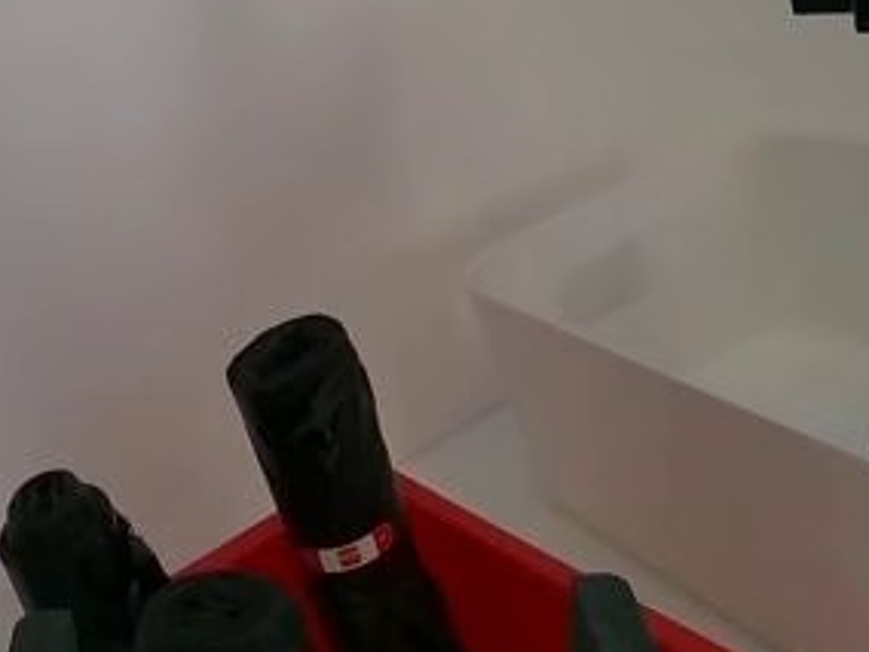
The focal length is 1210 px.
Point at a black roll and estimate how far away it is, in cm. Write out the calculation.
Pixel: (301, 384)
Edges: (297, 544), (399, 505)
Span in the image = √((399 - 297)² + (544 - 505)²) = 109 px
Real span ≈ 3.9 cm
Depth = focal length × real span / span in the image = 1210 × 3.9 / 109 = 43.3 cm
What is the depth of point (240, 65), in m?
0.554
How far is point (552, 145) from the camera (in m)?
0.650
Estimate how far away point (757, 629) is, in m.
0.451
